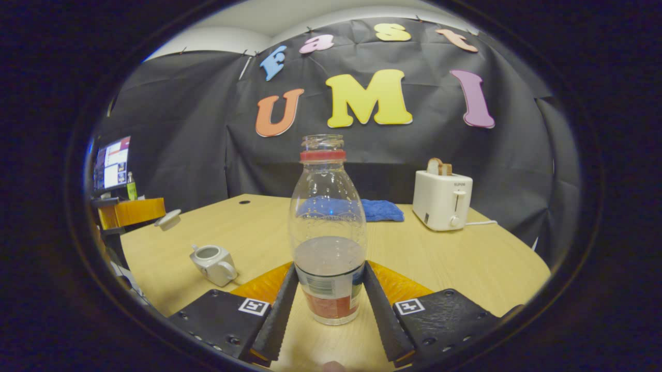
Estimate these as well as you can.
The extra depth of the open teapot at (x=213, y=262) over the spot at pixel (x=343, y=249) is 3.0 inches.
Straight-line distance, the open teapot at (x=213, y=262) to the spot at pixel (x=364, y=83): 33.0 inches.
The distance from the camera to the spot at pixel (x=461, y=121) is 17.3 inches.
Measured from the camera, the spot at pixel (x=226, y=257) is 8.2 inches away.
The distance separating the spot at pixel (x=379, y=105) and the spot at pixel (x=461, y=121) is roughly 13.8 inches.
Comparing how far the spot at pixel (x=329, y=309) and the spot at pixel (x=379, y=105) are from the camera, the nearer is the spot at pixel (x=329, y=309).
